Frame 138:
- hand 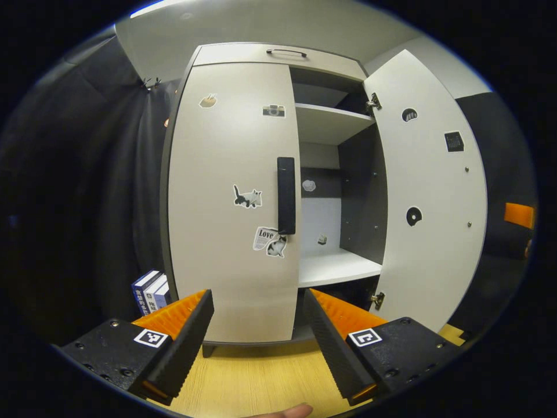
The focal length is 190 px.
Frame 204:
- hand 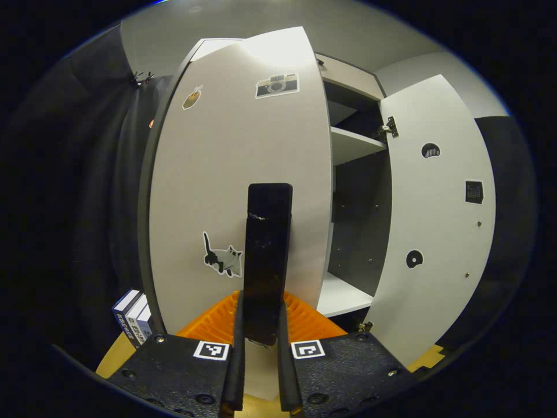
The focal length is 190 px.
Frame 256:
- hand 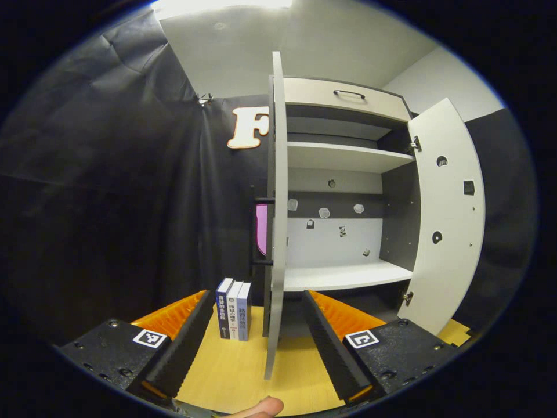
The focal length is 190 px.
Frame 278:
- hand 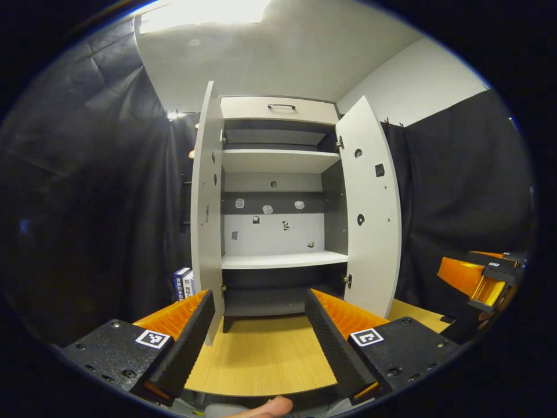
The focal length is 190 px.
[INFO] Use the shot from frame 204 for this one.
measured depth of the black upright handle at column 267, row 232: 11.1 centimetres
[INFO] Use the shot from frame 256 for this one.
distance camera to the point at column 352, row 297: 68.6 centimetres
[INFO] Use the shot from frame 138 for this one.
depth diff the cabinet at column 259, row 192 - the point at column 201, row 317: 22.0 centimetres
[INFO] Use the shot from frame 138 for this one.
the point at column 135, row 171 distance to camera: 63.2 centimetres
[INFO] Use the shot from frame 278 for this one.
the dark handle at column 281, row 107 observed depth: 62.5 centimetres
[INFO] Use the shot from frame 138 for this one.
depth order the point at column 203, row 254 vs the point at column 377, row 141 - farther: the point at column 377, row 141
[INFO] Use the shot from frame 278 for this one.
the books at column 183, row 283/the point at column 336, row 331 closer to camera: the point at column 336, row 331
